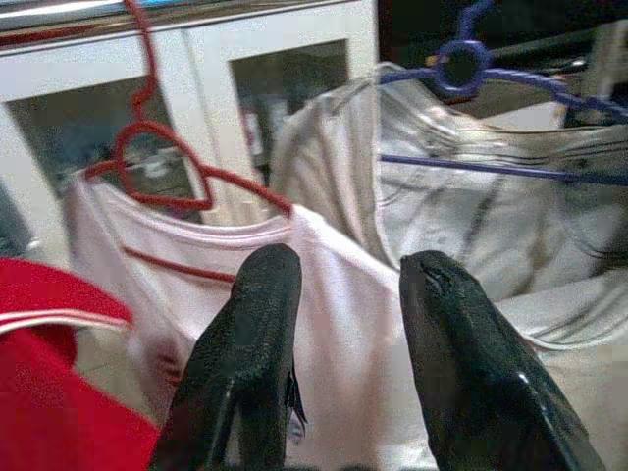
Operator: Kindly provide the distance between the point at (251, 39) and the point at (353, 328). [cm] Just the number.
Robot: 64.0
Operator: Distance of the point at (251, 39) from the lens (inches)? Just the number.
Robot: 28.5
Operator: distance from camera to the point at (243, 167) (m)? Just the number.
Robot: 0.829
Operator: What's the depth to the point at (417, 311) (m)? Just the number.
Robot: 0.089
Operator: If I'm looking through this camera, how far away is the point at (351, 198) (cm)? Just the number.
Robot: 30.3
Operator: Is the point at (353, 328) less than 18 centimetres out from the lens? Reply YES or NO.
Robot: NO.
